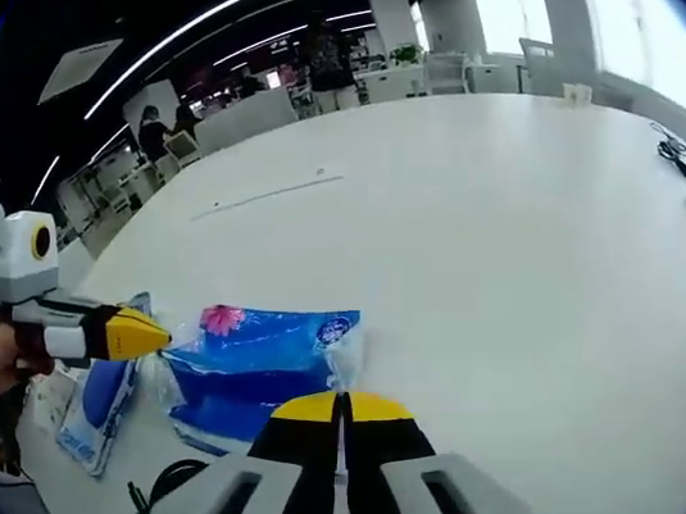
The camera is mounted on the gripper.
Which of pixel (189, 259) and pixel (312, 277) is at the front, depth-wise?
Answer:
Pixel (312, 277).
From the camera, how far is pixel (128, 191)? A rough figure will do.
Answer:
About 335 cm.
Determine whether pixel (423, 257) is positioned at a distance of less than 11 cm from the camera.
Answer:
No.
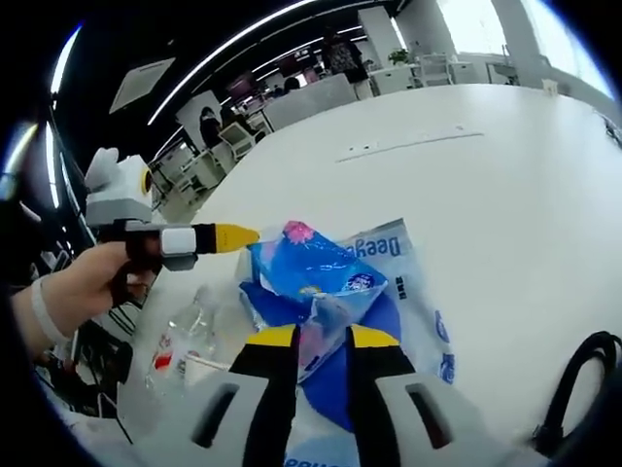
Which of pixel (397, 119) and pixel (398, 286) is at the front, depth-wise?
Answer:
Pixel (398, 286).
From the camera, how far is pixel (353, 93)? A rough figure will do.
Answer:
About 80 cm.
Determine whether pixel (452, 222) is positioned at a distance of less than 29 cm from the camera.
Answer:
Yes.
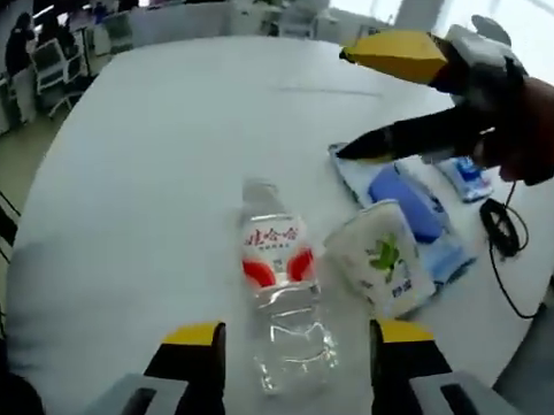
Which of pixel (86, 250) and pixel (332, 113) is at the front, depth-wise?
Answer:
Pixel (86, 250).
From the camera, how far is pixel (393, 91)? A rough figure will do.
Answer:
About 57 cm.
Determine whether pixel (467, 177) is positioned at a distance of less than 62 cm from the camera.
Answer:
Yes.
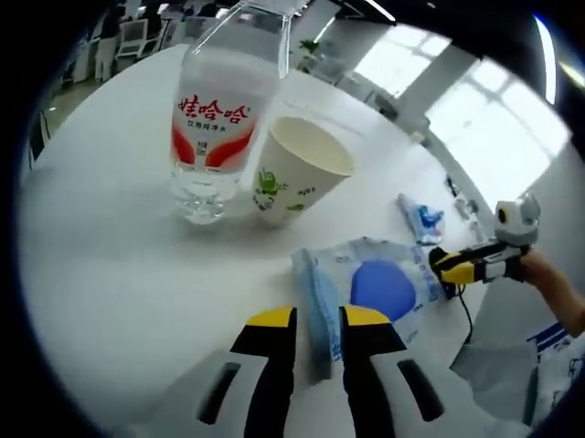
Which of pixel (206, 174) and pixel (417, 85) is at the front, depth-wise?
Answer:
Pixel (206, 174).
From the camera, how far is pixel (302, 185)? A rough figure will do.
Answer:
About 13 cm.
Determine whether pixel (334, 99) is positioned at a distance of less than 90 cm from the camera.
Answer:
Yes.
